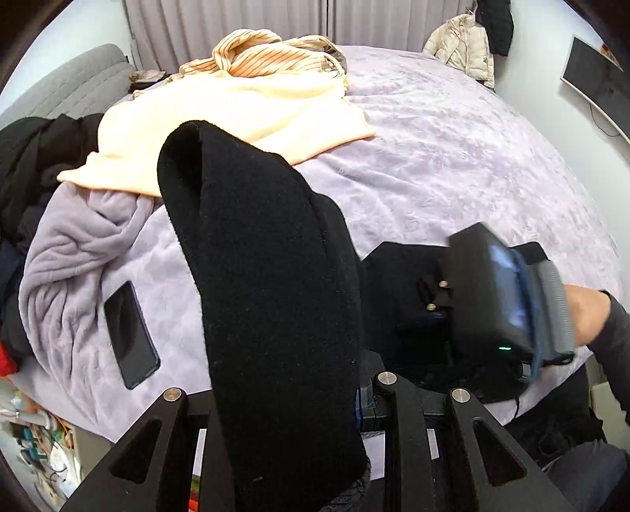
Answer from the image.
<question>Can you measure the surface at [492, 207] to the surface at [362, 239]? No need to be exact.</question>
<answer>Roughly 27 centimeters.</answer>
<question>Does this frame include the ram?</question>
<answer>no</answer>
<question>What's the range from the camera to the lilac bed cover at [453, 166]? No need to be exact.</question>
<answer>Roughly 40 centimeters from the viewpoint.</answer>
